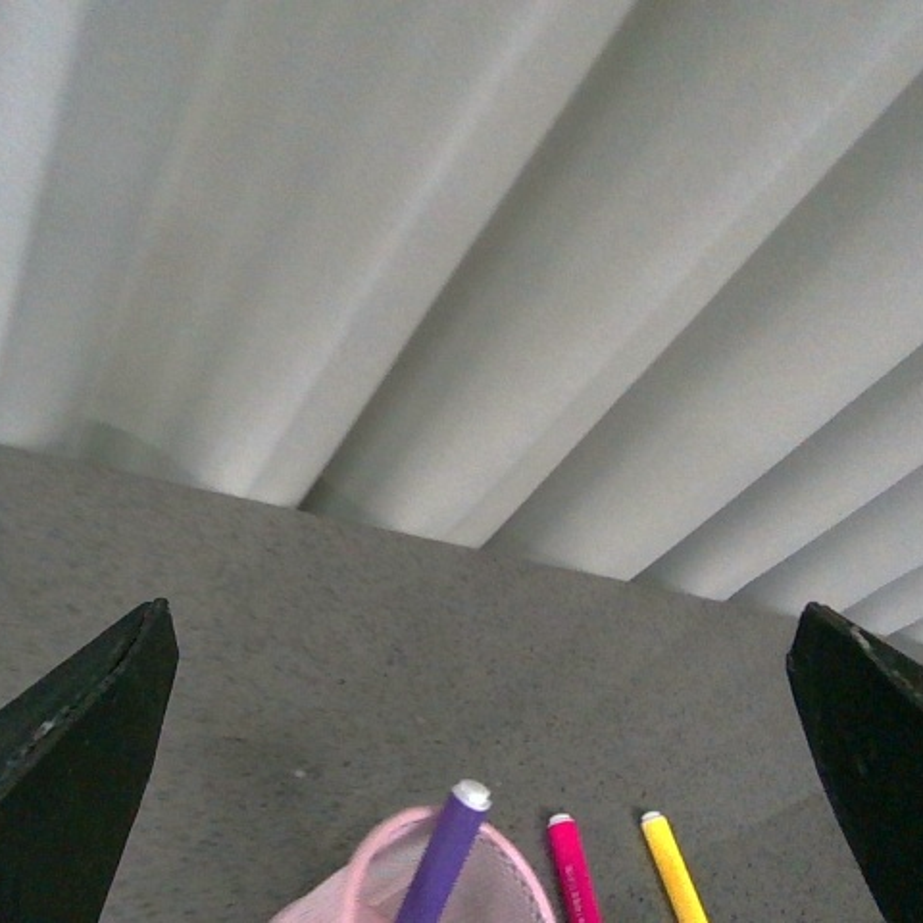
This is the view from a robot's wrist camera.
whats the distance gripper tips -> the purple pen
198 mm

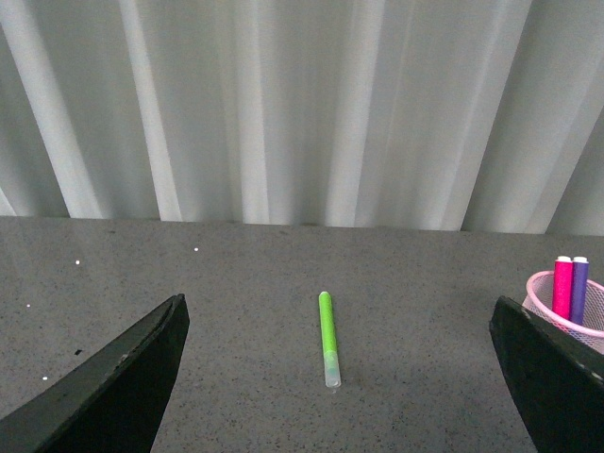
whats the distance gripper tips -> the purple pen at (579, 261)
406 mm

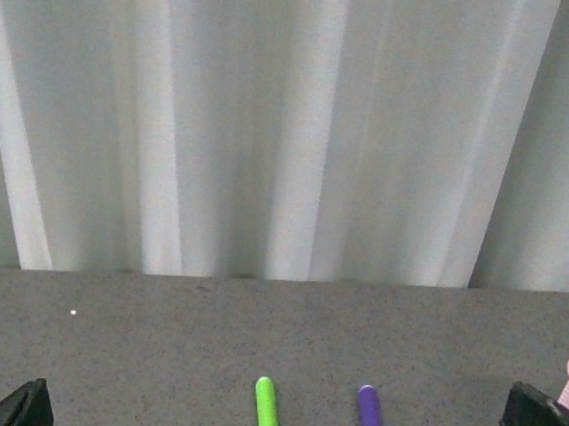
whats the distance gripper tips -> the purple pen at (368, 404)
395 mm

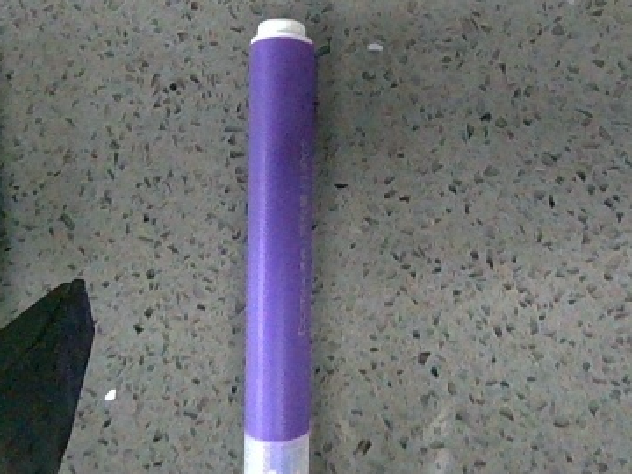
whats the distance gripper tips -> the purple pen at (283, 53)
79 mm

